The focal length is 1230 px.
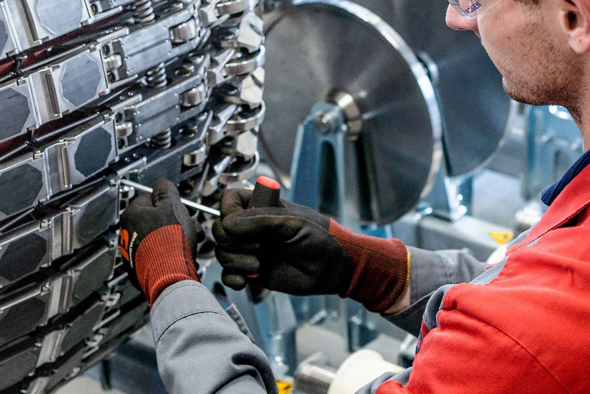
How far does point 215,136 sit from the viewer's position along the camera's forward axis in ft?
5.69

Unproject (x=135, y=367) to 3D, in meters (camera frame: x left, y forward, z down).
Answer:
(0.29, 2.27, 0.31)

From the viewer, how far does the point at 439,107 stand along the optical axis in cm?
244

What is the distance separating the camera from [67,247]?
1515 mm

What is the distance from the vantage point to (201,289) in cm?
141

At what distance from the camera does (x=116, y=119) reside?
151 centimetres

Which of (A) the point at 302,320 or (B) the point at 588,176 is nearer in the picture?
(B) the point at 588,176

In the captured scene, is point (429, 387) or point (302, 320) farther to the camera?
point (302, 320)

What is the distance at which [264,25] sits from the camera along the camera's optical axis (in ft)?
7.84

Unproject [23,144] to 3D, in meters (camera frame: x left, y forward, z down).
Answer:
(0.31, 1.42, -0.06)

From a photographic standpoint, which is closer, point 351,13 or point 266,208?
point 266,208

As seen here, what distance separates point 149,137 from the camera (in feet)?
5.18

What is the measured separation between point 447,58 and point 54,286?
47.7 inches

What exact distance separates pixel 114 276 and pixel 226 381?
40 cm

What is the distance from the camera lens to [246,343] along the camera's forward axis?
4.43 feet

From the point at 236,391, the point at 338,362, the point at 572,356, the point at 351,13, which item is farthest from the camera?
the point at 338,362

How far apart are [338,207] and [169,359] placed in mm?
1047

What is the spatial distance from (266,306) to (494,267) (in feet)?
2.67

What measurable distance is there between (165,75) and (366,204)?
0.93 metres

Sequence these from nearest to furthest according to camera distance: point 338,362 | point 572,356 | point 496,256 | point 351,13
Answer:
point 572,356 < point 496,256 < point 351,13 < point 338,362

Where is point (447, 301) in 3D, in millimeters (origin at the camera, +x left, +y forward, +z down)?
(-149, 1196, 102)

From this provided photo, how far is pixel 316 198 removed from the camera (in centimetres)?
233

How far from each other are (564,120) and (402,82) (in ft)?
3.13
